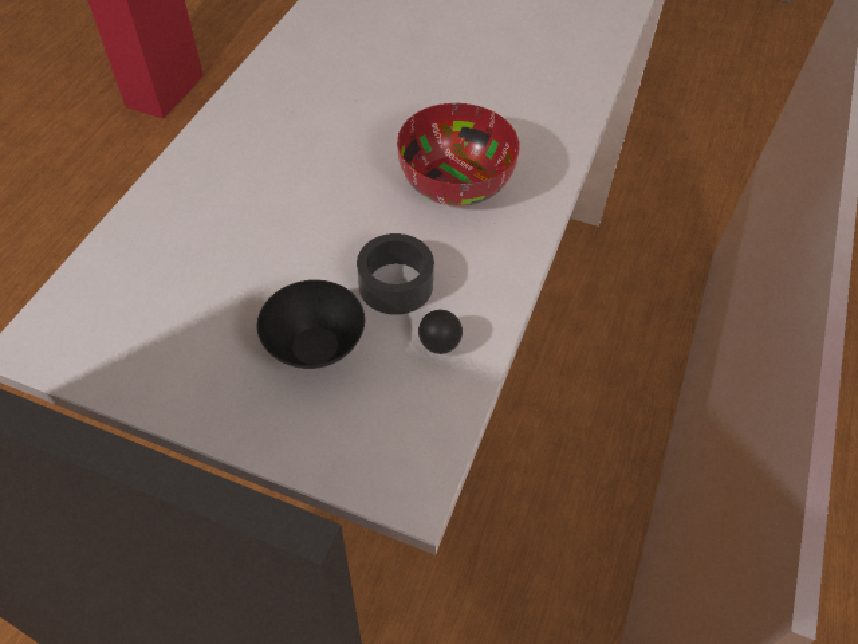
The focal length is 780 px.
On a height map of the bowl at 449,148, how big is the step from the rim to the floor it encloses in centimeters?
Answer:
7.5 cm
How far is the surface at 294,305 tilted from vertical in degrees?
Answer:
34 degrees
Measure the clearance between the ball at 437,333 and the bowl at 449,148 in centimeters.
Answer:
18.9 cm
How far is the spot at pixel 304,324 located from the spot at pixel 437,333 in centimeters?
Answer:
18.0 cm
